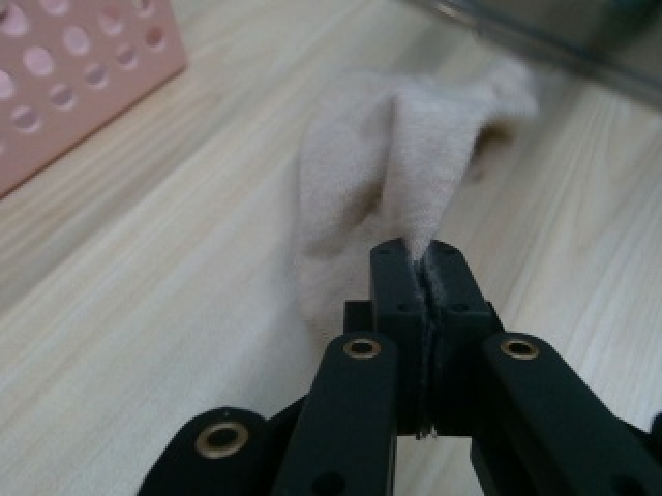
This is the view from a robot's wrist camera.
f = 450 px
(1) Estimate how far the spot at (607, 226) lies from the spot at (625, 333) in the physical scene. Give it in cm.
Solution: 4.4
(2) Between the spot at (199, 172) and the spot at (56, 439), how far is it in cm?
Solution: 10.2
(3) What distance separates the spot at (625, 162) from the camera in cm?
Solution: 18.0
